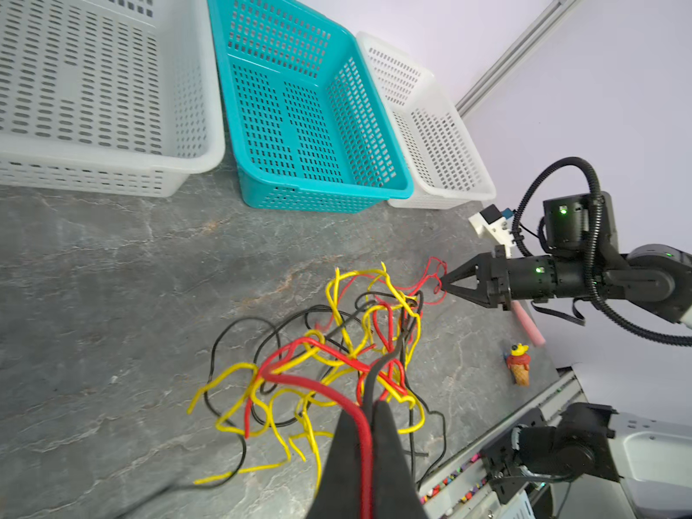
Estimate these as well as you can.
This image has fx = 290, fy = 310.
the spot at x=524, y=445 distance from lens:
453 millimetres
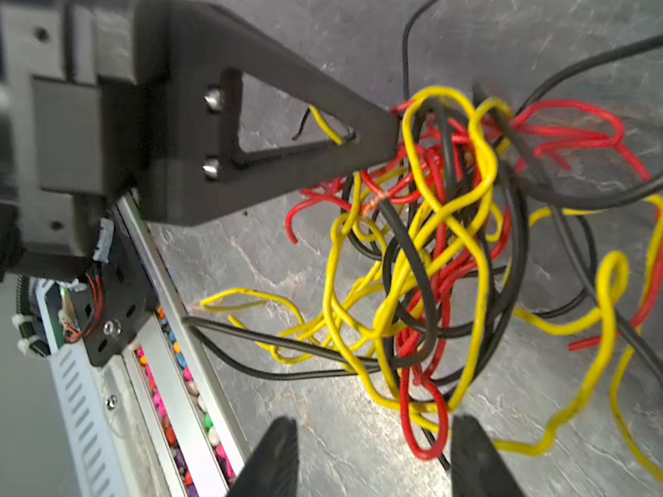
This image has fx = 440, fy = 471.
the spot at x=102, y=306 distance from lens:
383 millimetres
